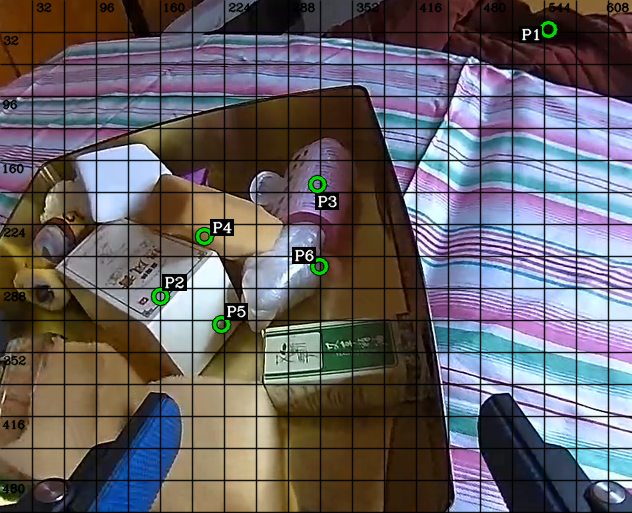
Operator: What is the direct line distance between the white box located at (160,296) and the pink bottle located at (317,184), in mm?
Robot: ~114 mm
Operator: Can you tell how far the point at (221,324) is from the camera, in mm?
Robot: ~233 mm
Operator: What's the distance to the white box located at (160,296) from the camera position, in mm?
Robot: ~203 mm
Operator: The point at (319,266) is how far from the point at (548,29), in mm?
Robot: ~451 mm
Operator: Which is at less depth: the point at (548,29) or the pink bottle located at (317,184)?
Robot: the pink bottle located at (317,184)
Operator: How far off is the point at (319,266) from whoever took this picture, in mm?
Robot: ~242 mm
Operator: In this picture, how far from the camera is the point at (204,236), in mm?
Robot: ~217 mm
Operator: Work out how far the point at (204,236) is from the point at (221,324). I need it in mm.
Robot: ~48 mm
